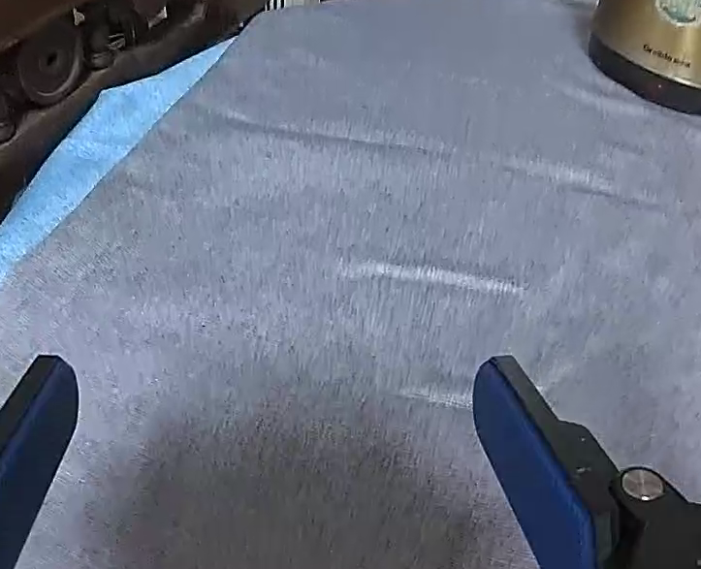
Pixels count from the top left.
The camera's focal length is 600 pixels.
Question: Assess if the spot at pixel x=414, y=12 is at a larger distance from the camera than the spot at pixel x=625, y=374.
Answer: Yep.

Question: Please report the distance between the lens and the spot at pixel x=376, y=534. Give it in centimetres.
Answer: 20.3 cm, roughly.

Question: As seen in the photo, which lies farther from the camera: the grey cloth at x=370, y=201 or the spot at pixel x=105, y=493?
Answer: The farther one is the grey cloth at x=370, y=201.

